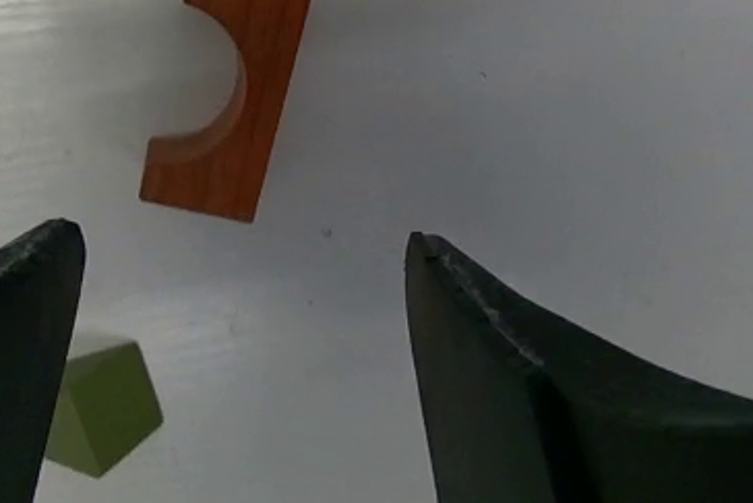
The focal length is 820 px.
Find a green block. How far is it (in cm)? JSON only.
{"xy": [102, 406], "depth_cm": 23.2}
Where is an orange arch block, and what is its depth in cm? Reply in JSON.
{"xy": [267, 92], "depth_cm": 20.0}
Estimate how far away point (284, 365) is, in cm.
25.0
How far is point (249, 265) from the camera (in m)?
0.24
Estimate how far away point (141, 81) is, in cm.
22.3
